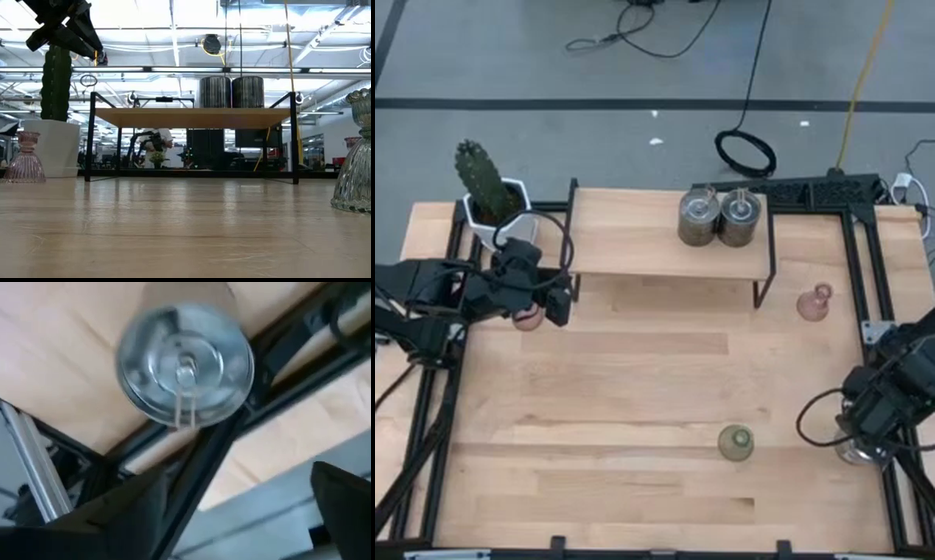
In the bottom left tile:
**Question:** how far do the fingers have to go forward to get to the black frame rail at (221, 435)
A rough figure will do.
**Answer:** Around 3 inches

